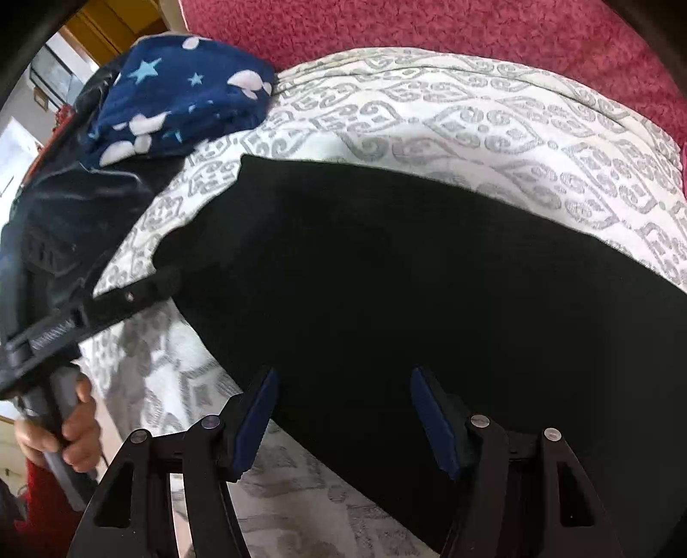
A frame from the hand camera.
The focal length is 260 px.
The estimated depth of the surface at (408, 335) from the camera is 4.5 inches.
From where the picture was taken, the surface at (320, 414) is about 4.3 inches away.
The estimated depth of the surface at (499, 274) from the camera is 4.5 inches.
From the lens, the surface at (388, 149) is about 7.0 inches away.
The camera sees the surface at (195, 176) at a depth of 10.7 inches.
